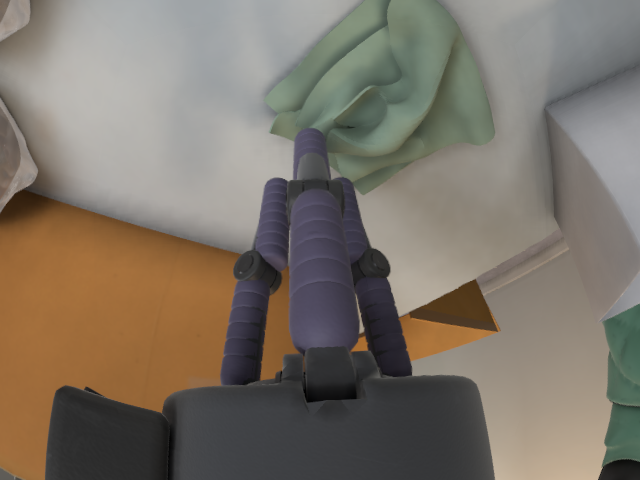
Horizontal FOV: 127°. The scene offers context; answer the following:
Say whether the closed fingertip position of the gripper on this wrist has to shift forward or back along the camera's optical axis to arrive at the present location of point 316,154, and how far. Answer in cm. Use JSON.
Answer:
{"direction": "back", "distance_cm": 2.7}

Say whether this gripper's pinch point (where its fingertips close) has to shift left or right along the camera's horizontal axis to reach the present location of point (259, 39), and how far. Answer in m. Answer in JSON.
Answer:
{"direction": "left", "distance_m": 0.024}

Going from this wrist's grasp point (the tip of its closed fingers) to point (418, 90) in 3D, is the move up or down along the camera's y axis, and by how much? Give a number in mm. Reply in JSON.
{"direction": "up", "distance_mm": 39}

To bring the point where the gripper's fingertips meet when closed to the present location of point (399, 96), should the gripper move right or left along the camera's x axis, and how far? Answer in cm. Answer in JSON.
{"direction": "right", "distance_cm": 4.1}

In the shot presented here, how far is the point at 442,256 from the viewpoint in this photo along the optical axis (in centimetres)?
27.0

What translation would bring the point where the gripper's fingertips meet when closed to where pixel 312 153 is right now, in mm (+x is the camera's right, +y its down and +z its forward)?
(2, -8, -27)

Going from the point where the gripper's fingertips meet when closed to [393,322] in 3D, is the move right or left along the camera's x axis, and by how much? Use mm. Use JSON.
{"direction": "right", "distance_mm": 30}

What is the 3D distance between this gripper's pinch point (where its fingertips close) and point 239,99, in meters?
0.065

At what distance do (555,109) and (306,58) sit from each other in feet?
0.485

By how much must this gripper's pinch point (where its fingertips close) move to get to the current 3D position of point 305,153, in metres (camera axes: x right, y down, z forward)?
(-0.001, -0.008, -0.026)

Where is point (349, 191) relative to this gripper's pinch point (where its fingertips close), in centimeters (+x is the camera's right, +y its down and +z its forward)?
(1.8, 0.1, 0.4)

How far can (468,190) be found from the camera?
193 millimetres

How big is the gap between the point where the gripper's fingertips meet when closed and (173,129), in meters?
0.097

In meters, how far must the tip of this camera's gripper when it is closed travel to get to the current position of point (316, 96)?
0.048

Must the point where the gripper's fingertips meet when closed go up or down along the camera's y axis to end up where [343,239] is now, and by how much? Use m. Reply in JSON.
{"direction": "down", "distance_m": 0.024}

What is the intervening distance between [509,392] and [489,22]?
227.0 cm

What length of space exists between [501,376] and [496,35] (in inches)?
89.66

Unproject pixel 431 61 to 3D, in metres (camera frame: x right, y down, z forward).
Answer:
(0.045, -0.072, 0.095)

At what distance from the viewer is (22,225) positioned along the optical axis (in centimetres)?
16.2

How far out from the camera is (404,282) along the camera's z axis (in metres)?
0.317
